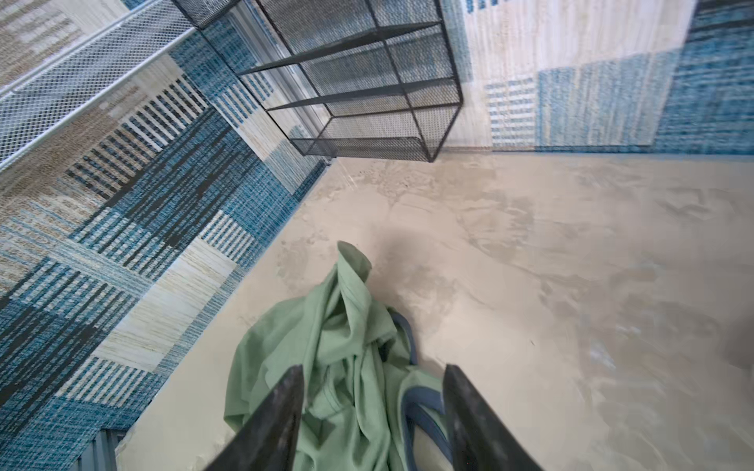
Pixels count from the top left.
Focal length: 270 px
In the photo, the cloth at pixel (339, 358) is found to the left of the gripper.
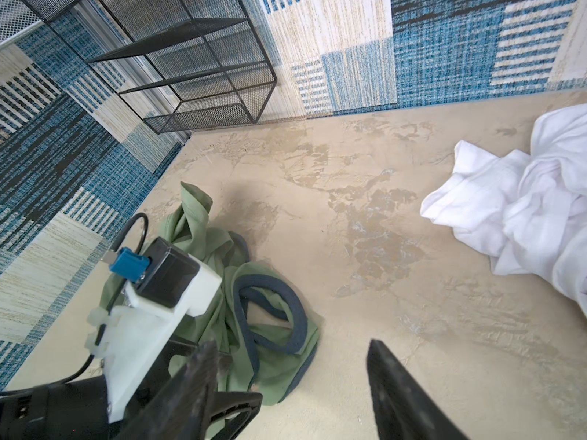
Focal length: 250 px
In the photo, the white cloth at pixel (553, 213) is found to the right of the gripper.
